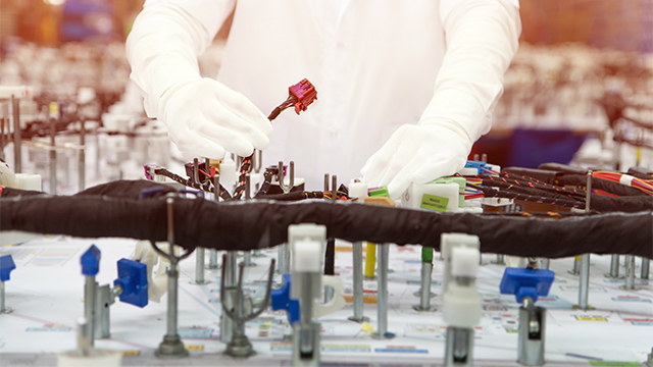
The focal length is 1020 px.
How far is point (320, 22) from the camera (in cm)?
161.1
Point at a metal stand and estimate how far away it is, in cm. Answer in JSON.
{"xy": [173, 275], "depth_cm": 94.0}
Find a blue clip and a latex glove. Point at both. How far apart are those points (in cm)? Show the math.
Blue clip: pixel (526, 282), depth ≈ 99.2 cm
Latex glove: pixel (212, 119), depth ≈ 126.1 cm
Offset across the image ≈ 37.7 cm
Depth offset = 126.1 − 99.2 = 26.9 cm
Distance = √(offset across the image² + depth offset²) = √(37.7² + 26.9²) = 46.3 cm
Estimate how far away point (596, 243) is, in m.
0.990
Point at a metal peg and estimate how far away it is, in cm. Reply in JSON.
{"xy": [383, 293], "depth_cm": 105.6}
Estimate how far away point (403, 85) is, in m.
1.672
